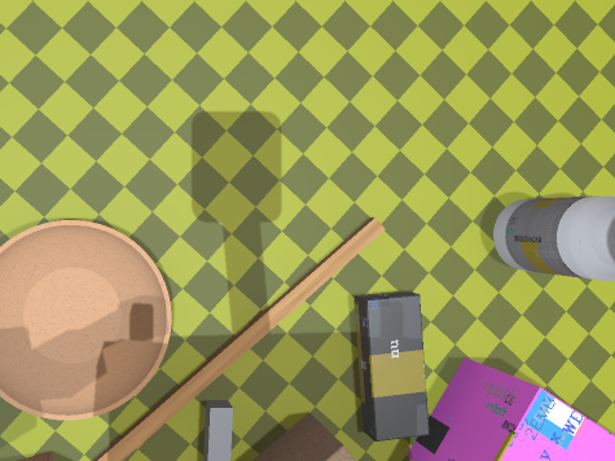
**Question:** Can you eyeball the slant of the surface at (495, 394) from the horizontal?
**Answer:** about 90°

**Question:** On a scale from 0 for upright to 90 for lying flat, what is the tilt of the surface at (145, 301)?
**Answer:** about 50°

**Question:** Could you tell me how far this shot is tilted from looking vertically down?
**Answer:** about 14°

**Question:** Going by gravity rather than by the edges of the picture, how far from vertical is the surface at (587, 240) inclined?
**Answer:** about 19°

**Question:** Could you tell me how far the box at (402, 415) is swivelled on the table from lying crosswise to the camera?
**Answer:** about 86°

